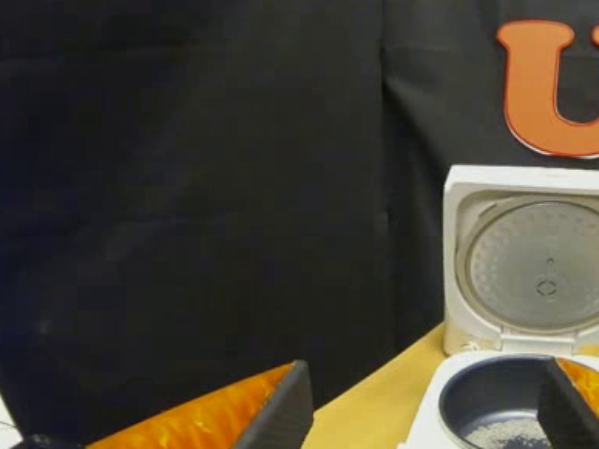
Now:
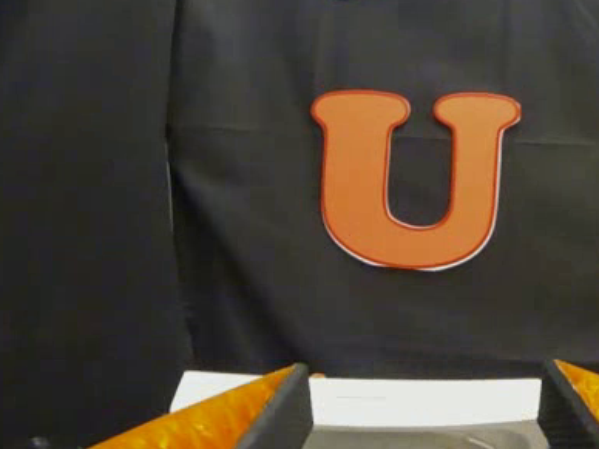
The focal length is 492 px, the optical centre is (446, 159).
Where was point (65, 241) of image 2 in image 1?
[300, 132]
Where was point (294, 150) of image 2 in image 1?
[482, 65]
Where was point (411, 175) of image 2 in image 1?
[574, 84]
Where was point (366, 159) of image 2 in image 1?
[540, 72]
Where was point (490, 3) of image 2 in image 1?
out of view
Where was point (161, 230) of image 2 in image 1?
[373, 129]
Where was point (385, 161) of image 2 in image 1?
[554, 73]
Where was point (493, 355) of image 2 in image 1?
out of view
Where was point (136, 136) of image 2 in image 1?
[357, 56]
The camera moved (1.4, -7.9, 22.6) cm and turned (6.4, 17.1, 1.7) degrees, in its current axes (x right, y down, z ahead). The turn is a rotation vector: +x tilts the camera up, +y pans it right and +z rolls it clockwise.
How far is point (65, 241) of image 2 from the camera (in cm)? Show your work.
Match in image 1: (300, 132)
Lens distortion: too large to triangulate
Depth ≈ 51.2 cm
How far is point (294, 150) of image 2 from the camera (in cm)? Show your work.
Match in image 1: (482, 65)
Lens distortion: too large to triangulate
Depth ≈ 69.8 cm
